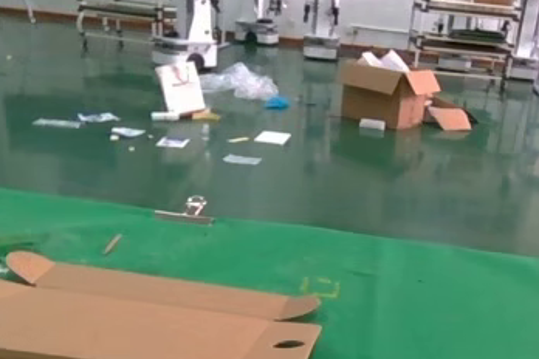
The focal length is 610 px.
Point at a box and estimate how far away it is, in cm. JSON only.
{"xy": [378, 93], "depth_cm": 414.3}
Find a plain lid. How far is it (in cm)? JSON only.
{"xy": [45, 274], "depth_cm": 58.0}
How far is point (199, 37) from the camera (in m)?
5.248
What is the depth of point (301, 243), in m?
0.717
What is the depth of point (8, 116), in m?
3.543
